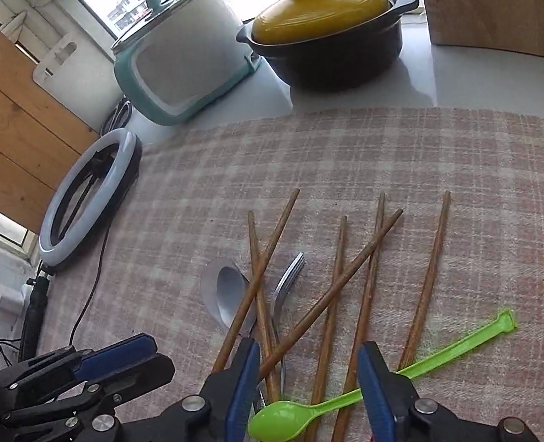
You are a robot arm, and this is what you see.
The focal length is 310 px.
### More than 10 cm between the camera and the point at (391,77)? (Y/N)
Y

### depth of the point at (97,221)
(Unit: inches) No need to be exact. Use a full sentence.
In this image, the depth of the point at (97,221) is roughly 14 in.

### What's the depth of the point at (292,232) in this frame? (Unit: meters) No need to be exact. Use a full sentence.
In camera coordinates, the point at (292,232) has a depth of 0.23 m.

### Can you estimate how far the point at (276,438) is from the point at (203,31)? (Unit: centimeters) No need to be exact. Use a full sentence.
Measured point to point, the point at (203,31) and the point at (276,438) are 41 cm apart.

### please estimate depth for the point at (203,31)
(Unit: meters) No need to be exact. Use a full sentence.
The estimated depth of the point at (203,31) from the camera is 0.32 m.

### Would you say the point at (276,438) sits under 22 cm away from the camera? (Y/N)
Y

